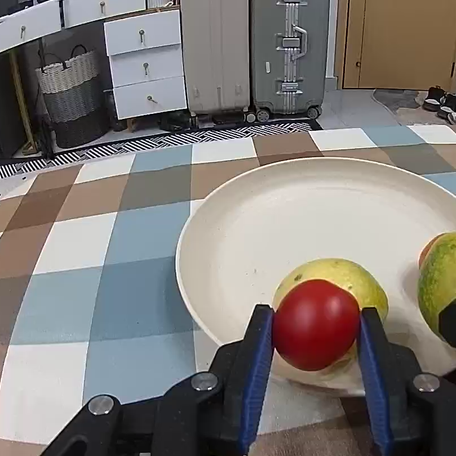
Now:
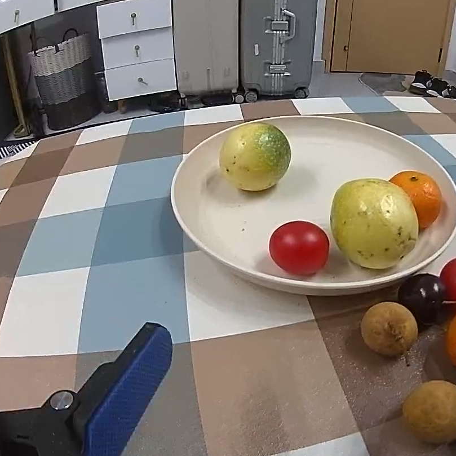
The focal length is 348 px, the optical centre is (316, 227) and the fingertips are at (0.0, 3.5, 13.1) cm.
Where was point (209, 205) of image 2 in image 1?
[221, 269]
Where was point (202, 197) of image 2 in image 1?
[212, 260]
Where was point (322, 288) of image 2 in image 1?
[335, 388]
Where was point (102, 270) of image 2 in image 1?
[103, 347]
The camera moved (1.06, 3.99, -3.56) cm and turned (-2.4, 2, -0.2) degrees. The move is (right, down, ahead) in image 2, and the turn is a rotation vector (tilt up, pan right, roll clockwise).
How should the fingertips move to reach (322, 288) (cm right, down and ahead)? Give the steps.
Match in image 1: (335, 388)
Lens distortion: too large to triangulate
Estimated depth ~ 19.5 cm
Right of the camera = (x - centre x) * depth / focal length = (322 - 316) * 19.5 / 348 = 0.3 cm
Down from the camera = (y - centre y) * depth / focal length = (288 - 227) * 19.5 / 348 = 3.4 cm
From the fingertips = (right, down, depth) - fingertips = (0.3, 3.4, 19.5) - (0.0, 3.5, 13.1) = (0.3, -0.1, 6.4) cm
Between the fingers? no
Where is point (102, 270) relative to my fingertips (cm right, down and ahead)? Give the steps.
Match in image 1: (103, 347)
Lens distortion: too large to triangulate
Estimated depth ~ 22.7 cm
Right of the camera ~ -16.2 cm
Down from the camera ~ 3.3 cm
From the fingertips = (right, down, depth) - fingertips = (-16.2, 3.3, 22.7) - (0.0, 3.5, 13.1) = (-16.2, -0.2, 9.6) cm
Between the fingers? no
